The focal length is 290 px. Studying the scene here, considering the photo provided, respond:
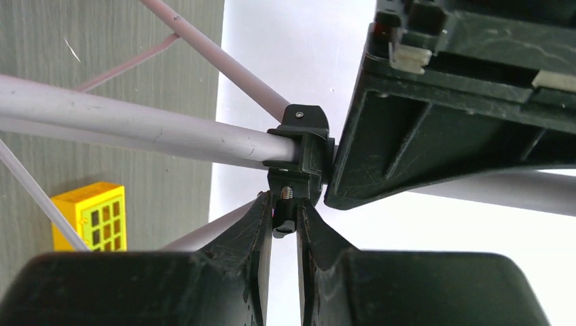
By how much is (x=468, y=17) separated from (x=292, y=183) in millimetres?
93

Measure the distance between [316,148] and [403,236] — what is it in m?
0.553

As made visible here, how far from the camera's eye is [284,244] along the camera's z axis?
2.190 feet

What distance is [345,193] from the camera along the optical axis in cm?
14.4

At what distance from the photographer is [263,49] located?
0.595m

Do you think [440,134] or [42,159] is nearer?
[440,134]

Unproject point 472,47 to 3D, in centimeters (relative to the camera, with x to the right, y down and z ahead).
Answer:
(4.8, -3.1, 7.7)

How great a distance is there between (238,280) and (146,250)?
18.44 inches

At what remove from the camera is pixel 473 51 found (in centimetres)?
7.7

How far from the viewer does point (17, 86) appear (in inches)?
3.74

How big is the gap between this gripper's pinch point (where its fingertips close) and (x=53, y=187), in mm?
272

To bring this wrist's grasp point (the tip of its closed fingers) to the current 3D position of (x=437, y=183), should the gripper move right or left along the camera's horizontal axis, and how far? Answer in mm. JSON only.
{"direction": "right", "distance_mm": 65}

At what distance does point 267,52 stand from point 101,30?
1.084 feet

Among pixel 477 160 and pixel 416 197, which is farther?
pixel 416 197

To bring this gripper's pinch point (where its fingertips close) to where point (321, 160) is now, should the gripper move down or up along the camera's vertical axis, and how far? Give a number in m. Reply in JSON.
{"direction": "up", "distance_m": 0.018}

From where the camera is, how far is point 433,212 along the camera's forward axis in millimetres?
598

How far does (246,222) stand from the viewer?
99 mm

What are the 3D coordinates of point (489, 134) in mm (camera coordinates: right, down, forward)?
(71, -11, 104)

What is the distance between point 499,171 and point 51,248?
1.254ft

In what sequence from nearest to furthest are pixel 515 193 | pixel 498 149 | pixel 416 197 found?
pixel 498 149 → pixel 515 193 → pixel 416 197

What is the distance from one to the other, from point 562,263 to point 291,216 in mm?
728

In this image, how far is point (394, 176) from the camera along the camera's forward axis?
0.425 feet

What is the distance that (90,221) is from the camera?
30.0 cm

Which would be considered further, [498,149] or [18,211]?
[18,211]

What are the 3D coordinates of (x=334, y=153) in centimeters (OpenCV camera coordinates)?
(2.3, -0.5, 14.8)

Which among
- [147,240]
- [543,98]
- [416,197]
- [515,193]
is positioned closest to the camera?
[543,98]

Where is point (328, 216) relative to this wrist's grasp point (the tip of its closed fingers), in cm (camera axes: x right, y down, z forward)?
(8.6, 9.6, 48.2)
